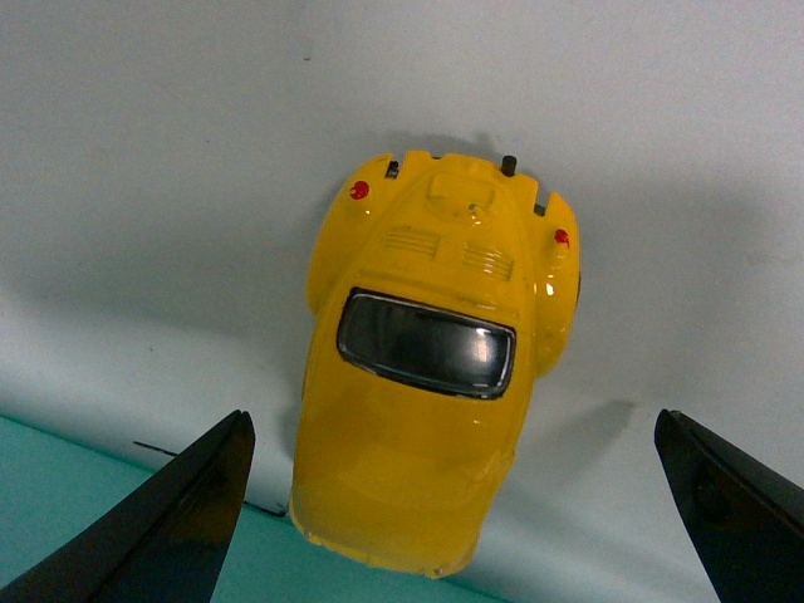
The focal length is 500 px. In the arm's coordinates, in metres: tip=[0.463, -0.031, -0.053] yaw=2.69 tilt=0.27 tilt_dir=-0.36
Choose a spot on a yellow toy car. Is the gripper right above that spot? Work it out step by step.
Yellow toy car: pixel (421, 378)
Where the gripper would land: (445, 414)
Offset right in the image ≈ -0.001 m
Offset up in the image ≈ 0.023 m
Image right, in the arm's axes = (cos(yaw), sin(yaw)) = (cos(2.69), sin(2.69)) = (-0.900, 0.436)
Image up, in the arm's axes = (-sin(yaw), cos(yaw)) = (-0.436, -0.900)
Move = offset right × image right + offset up × image up = -0.001 × (-0.900, 0.436) + 0.023 × (-0.436, -0.900) = (-0.009, -0.021) m
Goal = tip + move = (0.463, -0.031) + (-0.009, -0.021) = (0.454, -0.052) m
Length of the move = √((-0.009)² + (-0.021)²) = 0.023 m
Lined up (within 0.02 m)? 0.023 ≥ 0.02, so no
